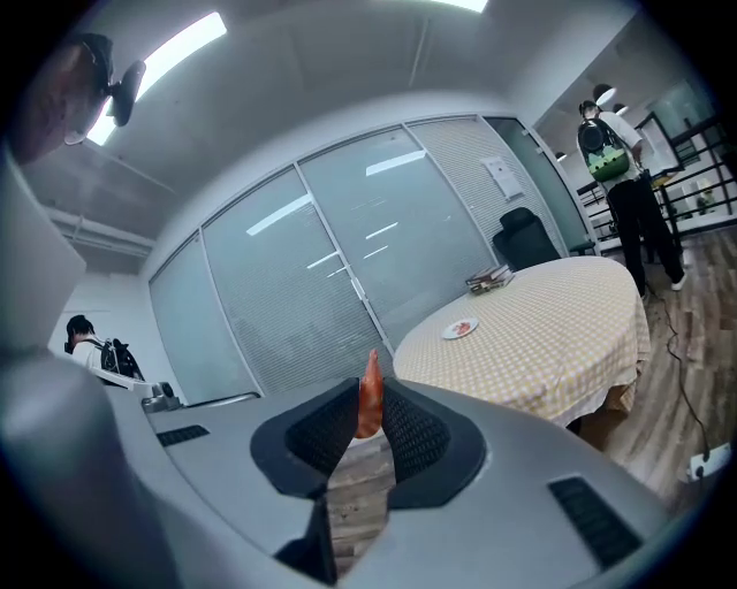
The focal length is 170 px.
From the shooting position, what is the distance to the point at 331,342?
3.938ft

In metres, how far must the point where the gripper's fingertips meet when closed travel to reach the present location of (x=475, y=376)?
0.384

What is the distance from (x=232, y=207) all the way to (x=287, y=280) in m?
0.908

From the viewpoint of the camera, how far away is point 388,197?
1.252 m

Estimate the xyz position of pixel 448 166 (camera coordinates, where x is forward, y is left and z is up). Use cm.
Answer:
(127.4, -70.0, 114.1)

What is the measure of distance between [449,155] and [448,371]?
5.881 feet

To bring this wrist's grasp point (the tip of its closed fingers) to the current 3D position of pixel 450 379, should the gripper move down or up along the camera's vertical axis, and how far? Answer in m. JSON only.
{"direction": "down", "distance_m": 0.168}

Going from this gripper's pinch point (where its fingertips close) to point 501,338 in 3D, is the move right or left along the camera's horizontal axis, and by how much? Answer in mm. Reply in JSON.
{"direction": "right", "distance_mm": 386}

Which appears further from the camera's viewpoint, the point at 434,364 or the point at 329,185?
the point at 329,185

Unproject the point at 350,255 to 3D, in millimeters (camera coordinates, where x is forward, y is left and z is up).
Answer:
(1229, 140, 272)

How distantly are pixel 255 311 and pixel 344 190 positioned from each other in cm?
117.1

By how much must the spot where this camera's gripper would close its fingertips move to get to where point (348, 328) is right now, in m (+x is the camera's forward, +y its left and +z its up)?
(1.101, 0.147, -0.193)

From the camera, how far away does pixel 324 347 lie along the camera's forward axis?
1.197 m

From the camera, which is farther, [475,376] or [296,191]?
[296,191]

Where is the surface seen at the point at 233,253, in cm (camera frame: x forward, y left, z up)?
(120.2, 112.8, 33.1)

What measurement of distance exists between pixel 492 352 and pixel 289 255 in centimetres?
131.1

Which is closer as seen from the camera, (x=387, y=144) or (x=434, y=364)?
(x=434, y=364)

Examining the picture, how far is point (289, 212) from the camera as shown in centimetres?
122.7

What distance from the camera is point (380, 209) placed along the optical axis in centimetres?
124.6

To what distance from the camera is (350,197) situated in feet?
4.085

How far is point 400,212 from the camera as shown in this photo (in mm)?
1249

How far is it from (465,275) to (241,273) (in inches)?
69.44

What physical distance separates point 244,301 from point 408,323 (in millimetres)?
1263

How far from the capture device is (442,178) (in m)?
1.270

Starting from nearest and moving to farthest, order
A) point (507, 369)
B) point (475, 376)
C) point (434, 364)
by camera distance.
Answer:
point (507, 369), point (475, 376), point (434, 364)

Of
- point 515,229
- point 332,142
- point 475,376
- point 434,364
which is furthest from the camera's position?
point 332,142

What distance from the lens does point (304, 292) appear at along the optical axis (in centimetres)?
120.8
